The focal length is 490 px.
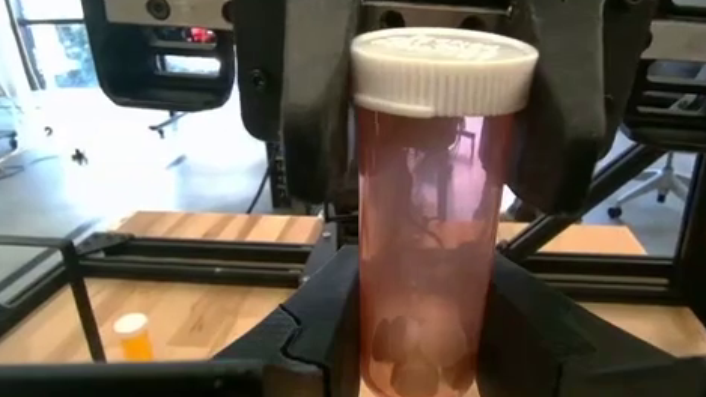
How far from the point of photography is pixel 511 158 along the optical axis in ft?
0.262

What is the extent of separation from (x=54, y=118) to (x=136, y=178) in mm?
1499

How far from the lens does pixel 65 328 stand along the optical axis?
0.529 m

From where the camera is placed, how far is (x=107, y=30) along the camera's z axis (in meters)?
0.131

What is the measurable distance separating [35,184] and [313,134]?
3.714 m

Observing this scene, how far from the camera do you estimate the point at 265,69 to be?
11.8 cm

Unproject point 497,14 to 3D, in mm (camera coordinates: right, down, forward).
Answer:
(36, -46, 119)

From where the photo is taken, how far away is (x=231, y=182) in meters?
3.061

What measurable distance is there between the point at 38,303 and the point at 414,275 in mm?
622

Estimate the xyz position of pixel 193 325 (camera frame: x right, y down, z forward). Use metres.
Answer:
(-0.170, 0.136, 0.528)

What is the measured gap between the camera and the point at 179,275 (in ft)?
1.987

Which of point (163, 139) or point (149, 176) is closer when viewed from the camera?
point (149, 176)

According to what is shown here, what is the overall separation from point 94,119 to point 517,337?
479.6 cm

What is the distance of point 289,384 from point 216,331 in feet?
1.666

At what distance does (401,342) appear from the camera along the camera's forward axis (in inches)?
3.28

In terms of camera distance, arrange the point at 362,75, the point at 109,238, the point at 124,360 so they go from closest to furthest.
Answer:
1. the point at 362,75
2. the point at 124,360
3. the point at 109,238

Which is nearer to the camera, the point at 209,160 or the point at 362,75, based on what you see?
the point at 362,75

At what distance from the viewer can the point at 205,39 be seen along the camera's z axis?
0.476 feet

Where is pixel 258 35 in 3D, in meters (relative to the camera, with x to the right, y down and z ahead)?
(-0.022, -0.039, 0.115)

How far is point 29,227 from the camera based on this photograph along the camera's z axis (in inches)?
103.17

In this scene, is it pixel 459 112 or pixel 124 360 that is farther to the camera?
pixel 124 360

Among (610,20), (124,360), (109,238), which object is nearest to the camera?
(610,20)

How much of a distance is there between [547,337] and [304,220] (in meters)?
0.687
